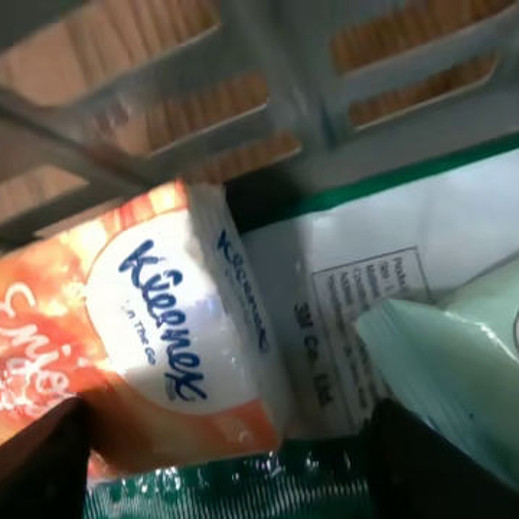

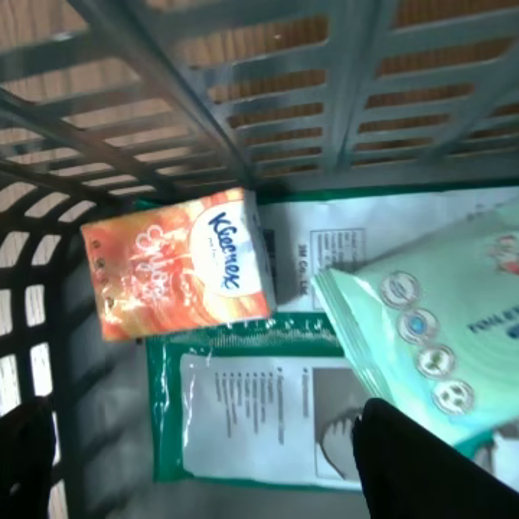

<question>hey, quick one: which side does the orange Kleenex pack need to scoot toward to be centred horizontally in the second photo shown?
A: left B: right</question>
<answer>B</answer>
